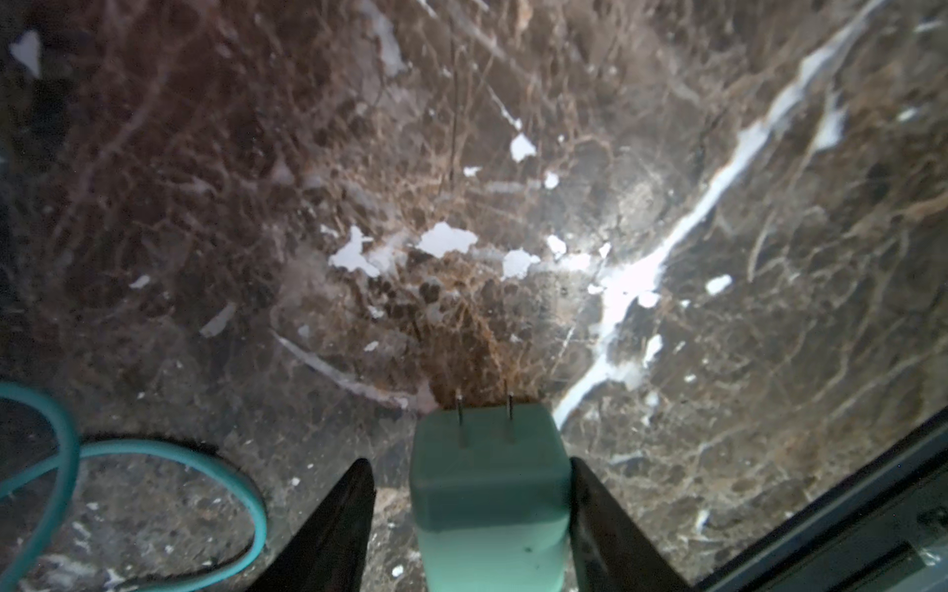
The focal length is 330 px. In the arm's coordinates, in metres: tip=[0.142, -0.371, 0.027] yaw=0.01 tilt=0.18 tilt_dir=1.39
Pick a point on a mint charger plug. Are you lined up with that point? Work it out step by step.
Mint charger plug: at (488, 501)
Spot straight below the gripper: (465, 474)
Error right in the picture: about 0.005 m
Error up in the picture: about 0.004 m
Picture right, in the arm's axes = (cos(yaw), sin(yaw)) = (cos(0.01), sin(0.01)) = (1.000, 0.010)
Picture up, in the arm's axes = (-sin(yaw), cos(yaw)) = (-0.010, 1.000)
Move = error right * picture right + error up * picture up = 0.005 * (1.000, 0.010) + 0.004 * (-0.010, 1.000) = (0.005, 0.004) m
Goal = tip + move = (0.142, -0.371) + (0.005, 0.004) = (0.147, -0.367) m
Distance to move = sqrt(0.005^2 + 0.004^2) = 0.006 m
Lined up (within 0.02 m)? 0.006 < 0.02, so yes
